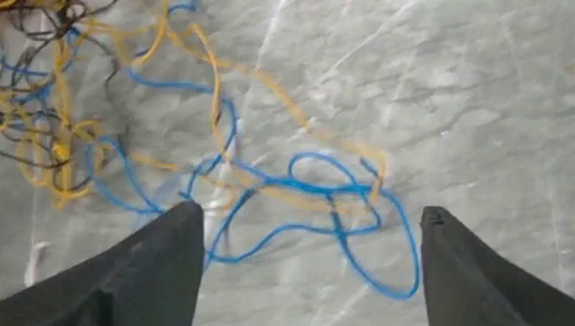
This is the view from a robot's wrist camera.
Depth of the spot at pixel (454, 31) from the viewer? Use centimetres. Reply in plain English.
The spot at pixel (454, 31) lies at roughly 28.1 cm from the camera.

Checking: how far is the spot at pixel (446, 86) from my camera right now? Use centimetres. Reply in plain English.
The camera is separated from the spot at pixel (446, 86) by 28.1 cm.

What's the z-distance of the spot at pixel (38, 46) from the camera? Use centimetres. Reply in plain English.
The spot at pixel (38, 46) lies at roughly 38.8 cm from the camera.

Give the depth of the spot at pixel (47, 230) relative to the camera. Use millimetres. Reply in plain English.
Along the camera's viewing axis, the spot at pixel (47, 230) is 375 mm out.

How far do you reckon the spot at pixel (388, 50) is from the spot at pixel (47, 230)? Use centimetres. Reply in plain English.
As the crow flies, the spot at pixel (388, 50) to the spot at pixel (47, 230) is 22.1 cm.

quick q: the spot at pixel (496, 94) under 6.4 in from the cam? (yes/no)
no

